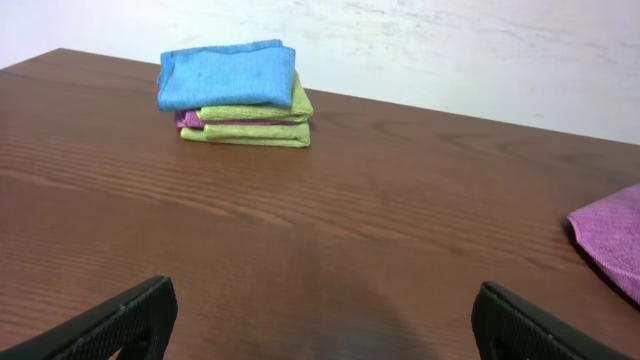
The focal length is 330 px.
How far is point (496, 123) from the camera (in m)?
0.598
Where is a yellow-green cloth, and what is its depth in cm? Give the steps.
Pixel: (270, 135)
Endpoints: (181, 134), (309, 134)
Size in the image = 309 - 181 = 128 px
Physical size ≈ 16.3 cm
Depth = focal length × physical size / size in the image = 330 × 16.3 / 128 = 42.0 cm
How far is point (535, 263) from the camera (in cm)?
33.0
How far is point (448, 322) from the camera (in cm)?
26.6
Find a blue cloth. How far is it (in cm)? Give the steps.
Pixel: (236, 74)
Endpoints: (159, 77), (294, 72)
Size in the image = √((294 - 159)² + (77 - 72)²) = 135 px
Physical size ≈ 17.1 cm
Depth = focal length × physical size / size in the image = 330 × 17.1 / 135 = 41.8 cm
